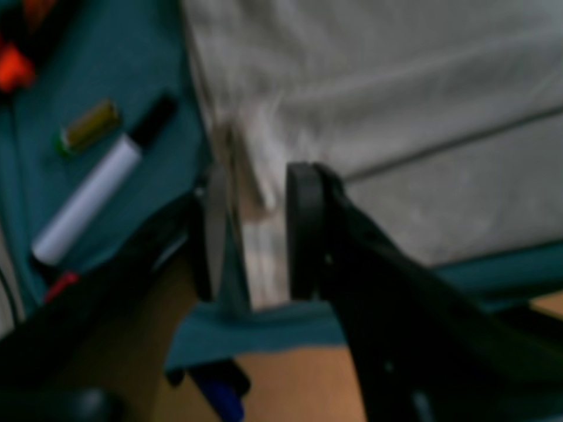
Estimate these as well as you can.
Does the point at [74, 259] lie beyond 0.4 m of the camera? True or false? False
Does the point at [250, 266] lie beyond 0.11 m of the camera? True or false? True
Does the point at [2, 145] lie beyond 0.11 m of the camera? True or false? True
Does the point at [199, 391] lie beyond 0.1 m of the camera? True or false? True
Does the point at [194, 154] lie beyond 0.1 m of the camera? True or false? True
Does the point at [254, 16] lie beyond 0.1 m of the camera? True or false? True
